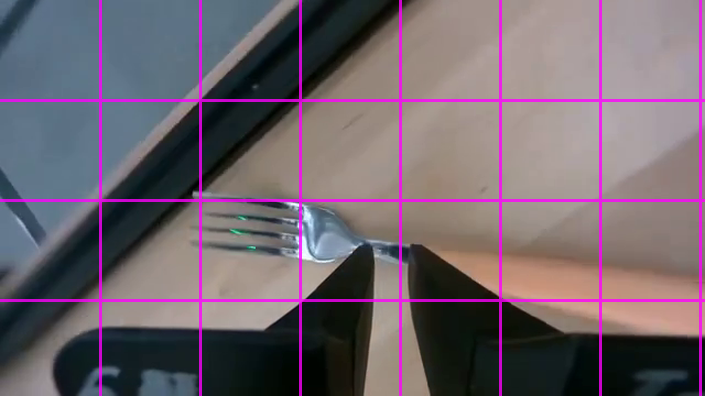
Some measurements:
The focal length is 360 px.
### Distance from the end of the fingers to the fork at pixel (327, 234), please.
Around 3.7 cm.

